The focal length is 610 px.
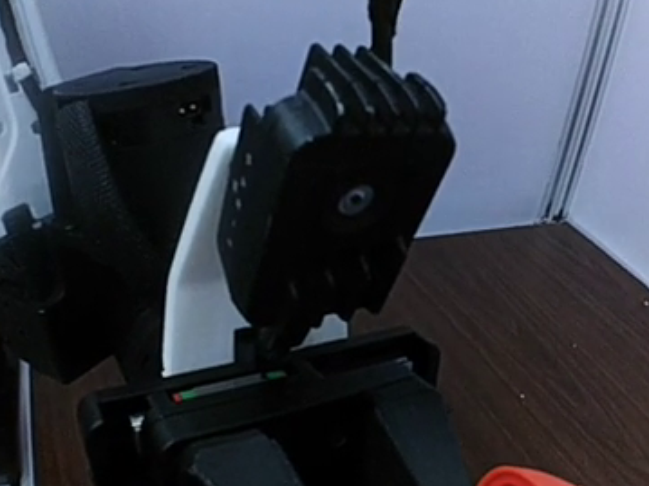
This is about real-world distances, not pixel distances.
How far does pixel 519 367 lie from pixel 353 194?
498mm

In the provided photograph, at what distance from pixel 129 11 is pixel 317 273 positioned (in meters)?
0.522

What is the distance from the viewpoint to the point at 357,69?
0.335 feet

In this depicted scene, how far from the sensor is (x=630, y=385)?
1.766 feet

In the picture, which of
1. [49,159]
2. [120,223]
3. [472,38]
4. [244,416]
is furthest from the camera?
[472,38]

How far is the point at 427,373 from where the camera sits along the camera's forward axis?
0.173 metres

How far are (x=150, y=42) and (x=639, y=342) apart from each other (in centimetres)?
59.9

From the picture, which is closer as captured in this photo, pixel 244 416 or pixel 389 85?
pixel 389 85

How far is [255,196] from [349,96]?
0.024m

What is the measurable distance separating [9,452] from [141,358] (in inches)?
11.31

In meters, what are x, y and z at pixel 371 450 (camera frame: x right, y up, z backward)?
(0.010, -0.049, -0.140)

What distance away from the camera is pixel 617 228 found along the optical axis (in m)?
0.784

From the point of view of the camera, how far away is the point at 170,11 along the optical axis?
1.851ft

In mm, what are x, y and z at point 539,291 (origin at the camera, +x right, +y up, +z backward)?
(245, -56, -669)

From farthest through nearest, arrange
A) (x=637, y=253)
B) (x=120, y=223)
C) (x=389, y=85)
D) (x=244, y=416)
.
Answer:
(x=637, y=253) → (x=120, y=223) → (x=244, y=416) → (x=389, y=85)

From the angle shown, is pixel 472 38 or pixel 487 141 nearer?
pixel 472 38

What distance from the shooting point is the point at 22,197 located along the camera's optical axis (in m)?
0.225

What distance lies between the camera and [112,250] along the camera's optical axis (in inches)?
7.29

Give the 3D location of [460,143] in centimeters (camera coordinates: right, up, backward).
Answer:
(17.4, 13.0, -77.5)

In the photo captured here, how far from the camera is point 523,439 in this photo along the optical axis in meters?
0.471

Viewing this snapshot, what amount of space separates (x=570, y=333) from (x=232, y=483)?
22.32 inches

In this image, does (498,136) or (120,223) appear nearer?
(120,223)

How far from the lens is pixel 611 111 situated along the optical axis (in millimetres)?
770
